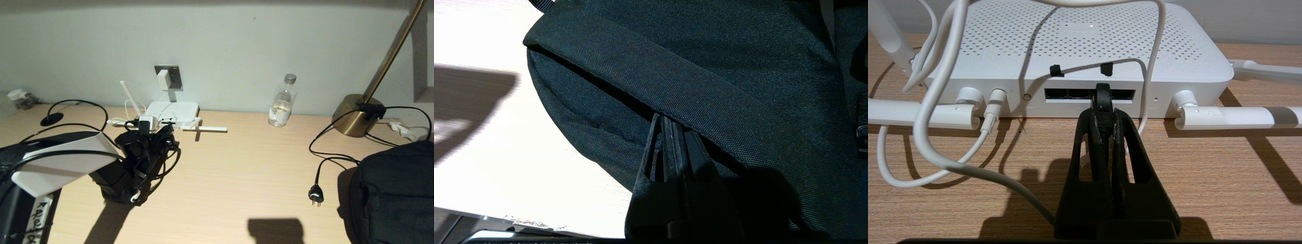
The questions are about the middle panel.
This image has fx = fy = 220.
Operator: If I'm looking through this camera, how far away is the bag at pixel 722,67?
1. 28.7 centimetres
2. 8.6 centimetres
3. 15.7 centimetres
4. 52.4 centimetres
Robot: 3.
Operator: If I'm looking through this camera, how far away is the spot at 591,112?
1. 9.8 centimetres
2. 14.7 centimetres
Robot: 2.
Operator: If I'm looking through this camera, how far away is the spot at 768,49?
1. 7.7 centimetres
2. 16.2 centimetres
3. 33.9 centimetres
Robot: 2.
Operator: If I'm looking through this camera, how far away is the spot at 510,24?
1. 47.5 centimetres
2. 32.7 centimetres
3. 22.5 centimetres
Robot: 2.
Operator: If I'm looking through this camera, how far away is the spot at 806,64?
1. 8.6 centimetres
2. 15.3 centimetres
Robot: 2.
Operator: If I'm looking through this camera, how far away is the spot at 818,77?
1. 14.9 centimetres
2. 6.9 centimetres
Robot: 1.
